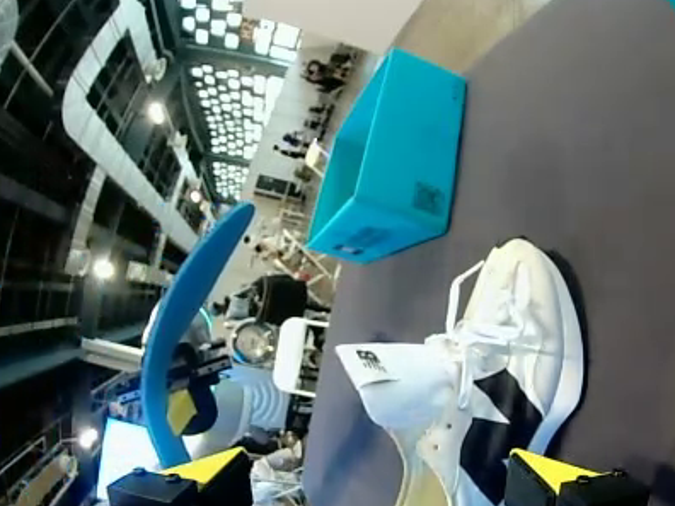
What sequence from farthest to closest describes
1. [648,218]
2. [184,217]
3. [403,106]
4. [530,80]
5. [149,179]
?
[184,217] > [149,179] > [403,106] > [530,80] > [648,218]

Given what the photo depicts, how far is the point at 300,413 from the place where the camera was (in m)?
3.301

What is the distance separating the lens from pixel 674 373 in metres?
0.138

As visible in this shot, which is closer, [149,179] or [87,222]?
[87,222]

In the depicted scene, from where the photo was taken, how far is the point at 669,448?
0.394 feet

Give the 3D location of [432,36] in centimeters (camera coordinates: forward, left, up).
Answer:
(347.7, -96.1, 254.0)

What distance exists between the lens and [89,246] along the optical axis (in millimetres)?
5671

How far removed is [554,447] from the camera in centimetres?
21.0

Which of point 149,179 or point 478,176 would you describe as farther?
point 149,179

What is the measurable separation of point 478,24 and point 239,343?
363.6 centimetres

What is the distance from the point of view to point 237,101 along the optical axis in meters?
7.382

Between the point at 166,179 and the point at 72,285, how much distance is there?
3.302 m

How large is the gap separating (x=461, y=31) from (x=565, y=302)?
3.457 metres

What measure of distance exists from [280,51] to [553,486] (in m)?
7.782

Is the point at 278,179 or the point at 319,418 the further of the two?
the point at 278,179

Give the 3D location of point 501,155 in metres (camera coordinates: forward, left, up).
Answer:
(0.402, -0.197, 0.129)

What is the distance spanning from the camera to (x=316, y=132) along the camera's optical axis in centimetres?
717.2

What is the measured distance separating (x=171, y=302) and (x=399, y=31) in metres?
6.008

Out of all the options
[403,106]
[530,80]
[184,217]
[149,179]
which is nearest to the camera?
[530,80]

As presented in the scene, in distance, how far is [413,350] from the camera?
239 millimetres

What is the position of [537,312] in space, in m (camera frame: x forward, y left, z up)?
(0.224, -0.142, -0.038)

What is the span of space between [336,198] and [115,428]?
2.032 metres

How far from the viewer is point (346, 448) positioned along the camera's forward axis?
24.95 inches
